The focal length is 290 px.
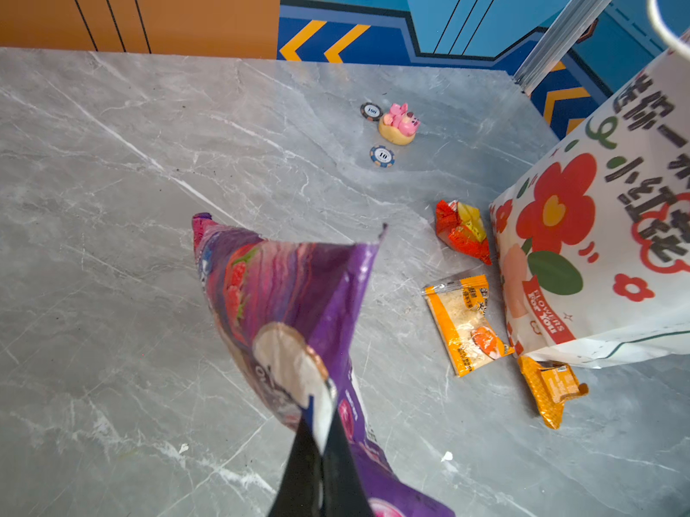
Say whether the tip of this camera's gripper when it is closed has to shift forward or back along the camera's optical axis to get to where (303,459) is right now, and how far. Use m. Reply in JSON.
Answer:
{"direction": "back", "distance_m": 0.024}

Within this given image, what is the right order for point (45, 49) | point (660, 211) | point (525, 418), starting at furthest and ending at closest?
point (45, 49) > point (525, 418) > point (660, 211)

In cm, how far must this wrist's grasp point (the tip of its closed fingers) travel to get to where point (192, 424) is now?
21.7

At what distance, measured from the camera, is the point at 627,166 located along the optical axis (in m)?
0.249

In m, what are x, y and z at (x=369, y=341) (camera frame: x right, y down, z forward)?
(0.025, 0.085, 0.325)

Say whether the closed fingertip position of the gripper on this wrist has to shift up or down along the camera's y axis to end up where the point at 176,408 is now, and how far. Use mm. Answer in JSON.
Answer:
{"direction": "down", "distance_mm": 76}

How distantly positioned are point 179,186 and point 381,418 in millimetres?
335

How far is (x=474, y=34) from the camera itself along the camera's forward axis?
1.969 ft

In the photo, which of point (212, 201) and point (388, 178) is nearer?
point (212, 201)

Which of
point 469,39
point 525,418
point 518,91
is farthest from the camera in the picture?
point 518,91

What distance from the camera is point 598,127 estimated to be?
10.71 inches

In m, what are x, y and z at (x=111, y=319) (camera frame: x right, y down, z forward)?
(-0.225, 0.055, 0.260)

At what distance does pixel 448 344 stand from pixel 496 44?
63.1 cm

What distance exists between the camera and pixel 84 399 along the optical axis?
0.758 ft

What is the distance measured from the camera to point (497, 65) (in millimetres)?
687

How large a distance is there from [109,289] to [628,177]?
46.6 cm

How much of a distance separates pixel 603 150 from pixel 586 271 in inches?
3.86

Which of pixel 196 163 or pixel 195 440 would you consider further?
pixel 196 163

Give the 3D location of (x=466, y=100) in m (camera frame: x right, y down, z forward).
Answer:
(0.236, -0.293, 0.590)

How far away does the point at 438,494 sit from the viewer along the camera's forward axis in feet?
0.925

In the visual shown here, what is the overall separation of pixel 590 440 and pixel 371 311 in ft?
0.912

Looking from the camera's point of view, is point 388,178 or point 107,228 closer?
point 107,228

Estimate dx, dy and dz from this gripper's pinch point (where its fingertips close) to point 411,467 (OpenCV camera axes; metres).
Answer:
(0.071, 0.136, 0.190)

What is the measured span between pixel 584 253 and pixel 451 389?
177 millimetres

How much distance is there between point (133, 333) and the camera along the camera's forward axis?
261 mm

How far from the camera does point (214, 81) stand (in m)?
0.427

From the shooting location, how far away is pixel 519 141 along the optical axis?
0.573 meters
